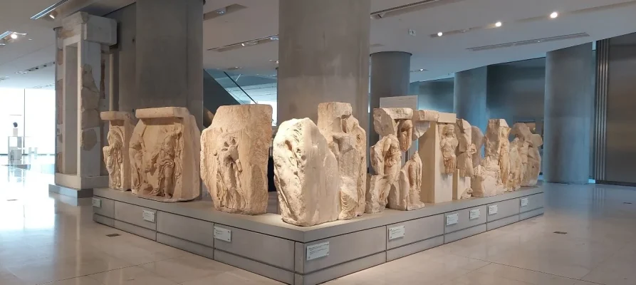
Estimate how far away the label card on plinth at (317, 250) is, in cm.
416.4
